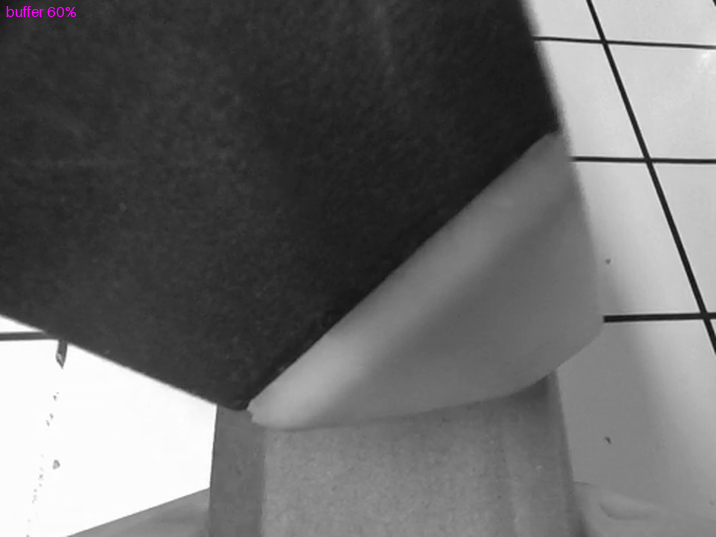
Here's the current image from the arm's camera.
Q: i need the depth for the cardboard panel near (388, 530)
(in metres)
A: 0.068 meters
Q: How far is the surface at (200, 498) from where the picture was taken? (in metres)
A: 0.085 meters
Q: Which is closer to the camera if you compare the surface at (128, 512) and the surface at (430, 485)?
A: The surface at (430, 485)
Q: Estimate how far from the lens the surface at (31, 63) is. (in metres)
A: 0.038 meters
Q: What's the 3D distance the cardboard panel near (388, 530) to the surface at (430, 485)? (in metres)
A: 0.008 meters
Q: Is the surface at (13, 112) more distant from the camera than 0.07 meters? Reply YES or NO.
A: NO
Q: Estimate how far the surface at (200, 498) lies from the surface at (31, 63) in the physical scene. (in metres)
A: 0.066 meters
